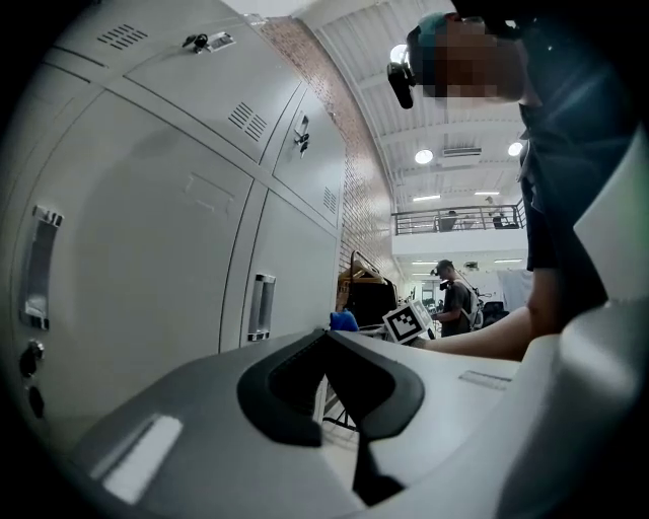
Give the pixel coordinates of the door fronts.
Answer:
(152, 253)

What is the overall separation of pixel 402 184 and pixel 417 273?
301.9 cm

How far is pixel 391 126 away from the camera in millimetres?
3231

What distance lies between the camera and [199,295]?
0.494 feet

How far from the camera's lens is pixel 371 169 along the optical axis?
9.618 feet

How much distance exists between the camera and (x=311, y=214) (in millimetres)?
357

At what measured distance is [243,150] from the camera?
7.84 inches

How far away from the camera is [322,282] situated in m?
0.390

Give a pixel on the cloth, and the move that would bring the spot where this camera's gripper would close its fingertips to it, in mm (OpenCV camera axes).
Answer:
[343, 320], offset (36, 97, 236)

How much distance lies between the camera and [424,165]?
3934 mm

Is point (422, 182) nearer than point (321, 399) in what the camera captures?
No

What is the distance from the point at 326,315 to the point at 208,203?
35.8cm

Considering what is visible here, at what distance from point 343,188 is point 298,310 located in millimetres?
451

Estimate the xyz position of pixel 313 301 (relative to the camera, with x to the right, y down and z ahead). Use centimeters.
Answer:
(-2.6, 10.4, 35.1)

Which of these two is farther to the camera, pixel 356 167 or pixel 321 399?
pixel 356 167

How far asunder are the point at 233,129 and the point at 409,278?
5.324 meters

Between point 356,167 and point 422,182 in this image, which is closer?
point 356,167

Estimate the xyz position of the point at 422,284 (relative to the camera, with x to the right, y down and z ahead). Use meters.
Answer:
(3.011, 0.827, 4.230)

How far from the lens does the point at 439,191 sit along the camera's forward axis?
4.396 meters
